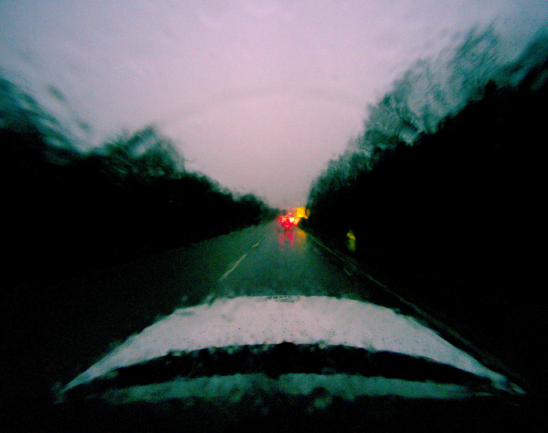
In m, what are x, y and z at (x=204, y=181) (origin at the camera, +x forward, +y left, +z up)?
(30.00, 9.81, 4.91)

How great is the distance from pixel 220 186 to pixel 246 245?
26.6 meters

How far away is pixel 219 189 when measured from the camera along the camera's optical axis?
34.1 metres

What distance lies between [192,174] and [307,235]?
123ft

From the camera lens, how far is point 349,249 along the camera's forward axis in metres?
9.04

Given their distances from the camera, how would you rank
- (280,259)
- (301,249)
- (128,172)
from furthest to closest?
(301,249)
(128,172)
(280,259)

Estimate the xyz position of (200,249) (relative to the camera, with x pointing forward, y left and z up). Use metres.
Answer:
(10.40, 3.59, -1.61)

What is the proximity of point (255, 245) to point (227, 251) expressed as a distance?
226 centimetres

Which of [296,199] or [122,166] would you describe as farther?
[296,199]

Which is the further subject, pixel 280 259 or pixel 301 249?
pixel 301 249

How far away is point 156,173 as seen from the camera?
20.1 m

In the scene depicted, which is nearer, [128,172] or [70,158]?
[70,158]

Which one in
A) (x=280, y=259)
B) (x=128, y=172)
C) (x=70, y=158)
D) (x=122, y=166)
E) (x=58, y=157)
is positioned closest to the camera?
(x=280, y=259)

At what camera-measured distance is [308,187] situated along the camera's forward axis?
56523 millimetres

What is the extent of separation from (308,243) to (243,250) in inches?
1910

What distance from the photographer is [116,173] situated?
50.5 ft

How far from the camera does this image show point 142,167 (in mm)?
16807

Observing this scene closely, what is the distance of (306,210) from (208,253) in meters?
49.5

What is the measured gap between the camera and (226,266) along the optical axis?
6.70 metres

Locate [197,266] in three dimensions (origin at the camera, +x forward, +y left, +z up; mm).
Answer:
(6789, 2427, -1570)

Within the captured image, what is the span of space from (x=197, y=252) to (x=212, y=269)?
369cm

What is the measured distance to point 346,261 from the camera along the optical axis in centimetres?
717

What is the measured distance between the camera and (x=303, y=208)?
57.4 metres
